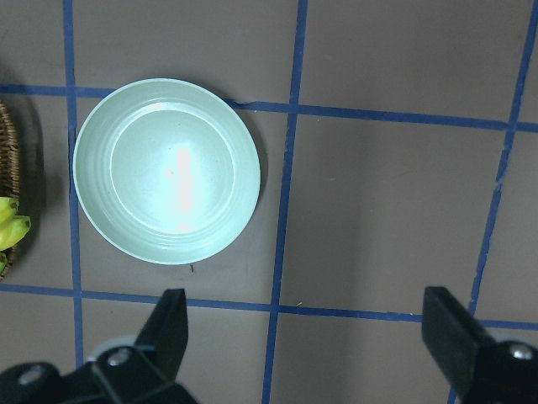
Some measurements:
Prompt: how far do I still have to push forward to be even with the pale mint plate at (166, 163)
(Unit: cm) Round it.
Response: Roughly 28 cm.

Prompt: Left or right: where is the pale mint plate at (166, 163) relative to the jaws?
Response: Left.

